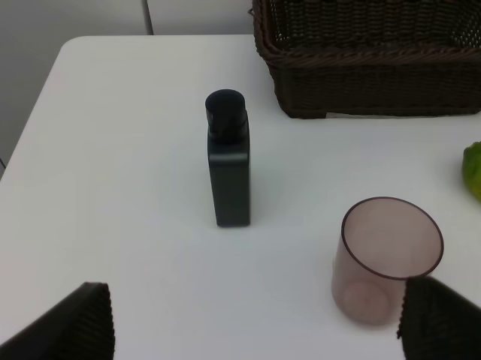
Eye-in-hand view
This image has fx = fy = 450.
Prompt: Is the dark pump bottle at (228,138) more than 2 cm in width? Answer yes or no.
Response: Yes

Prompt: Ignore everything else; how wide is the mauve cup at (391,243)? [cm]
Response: 6.3 cm

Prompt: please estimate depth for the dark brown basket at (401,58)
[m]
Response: 0.441 m

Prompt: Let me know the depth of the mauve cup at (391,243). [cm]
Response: 35.1 cm

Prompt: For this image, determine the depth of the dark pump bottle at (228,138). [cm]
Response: 35.1 cm

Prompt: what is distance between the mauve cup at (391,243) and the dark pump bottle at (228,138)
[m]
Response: 0.150 m

